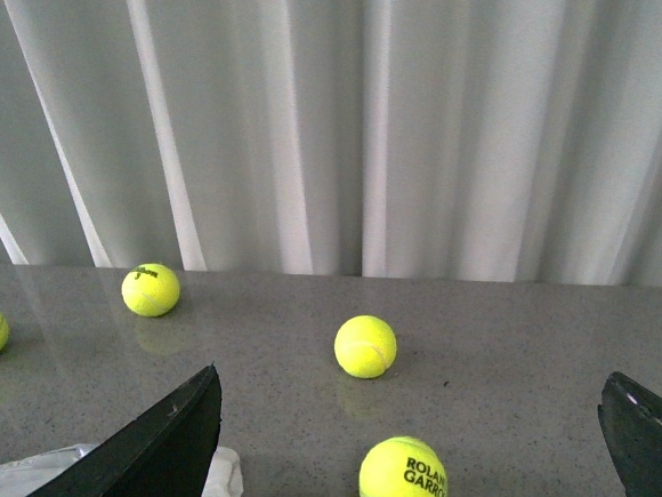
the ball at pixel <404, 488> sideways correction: Right 20 mm.
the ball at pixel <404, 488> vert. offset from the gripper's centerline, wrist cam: Down 226 mm.
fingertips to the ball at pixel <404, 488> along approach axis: 133 mm.
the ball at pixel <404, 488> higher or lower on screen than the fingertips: Lower.
